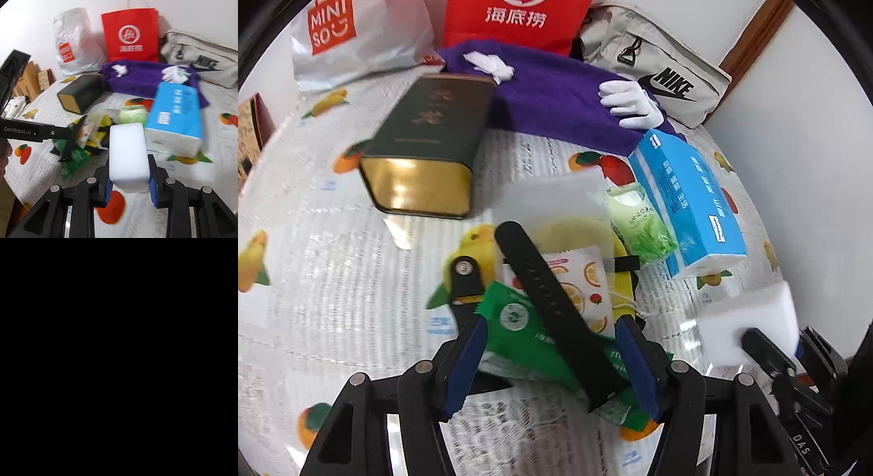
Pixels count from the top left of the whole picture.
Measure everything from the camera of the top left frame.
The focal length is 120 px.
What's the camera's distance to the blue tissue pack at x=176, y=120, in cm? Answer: 16.8
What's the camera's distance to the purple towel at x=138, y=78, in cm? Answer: 40.9
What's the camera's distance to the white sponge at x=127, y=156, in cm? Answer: 8.7
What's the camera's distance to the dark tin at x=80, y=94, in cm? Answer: 28.9
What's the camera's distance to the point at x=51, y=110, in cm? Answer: 35.7
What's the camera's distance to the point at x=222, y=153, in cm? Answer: 16.2
